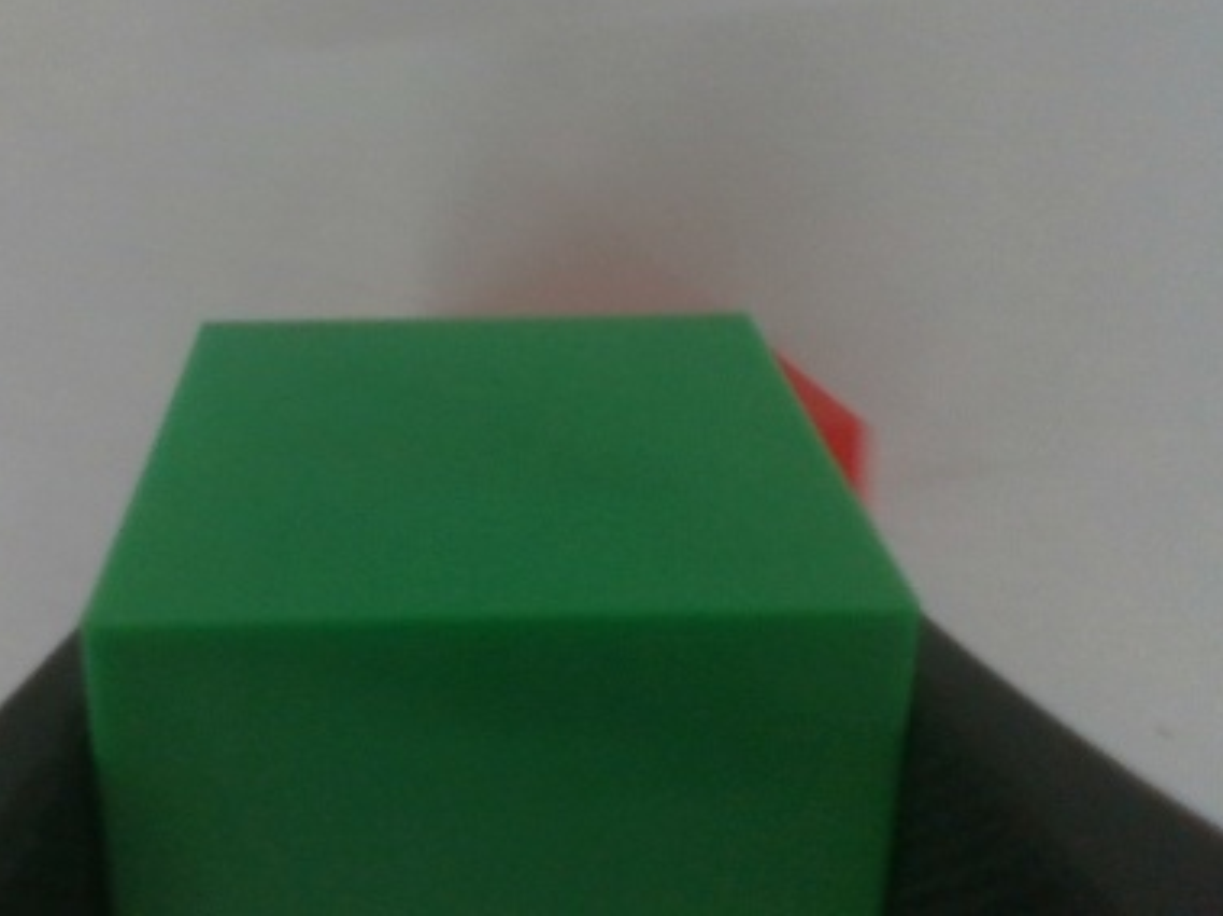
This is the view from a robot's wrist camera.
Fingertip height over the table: 10.1 centimetres
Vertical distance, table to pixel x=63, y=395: 0.0 centimetres
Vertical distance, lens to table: 21.0 centimetres
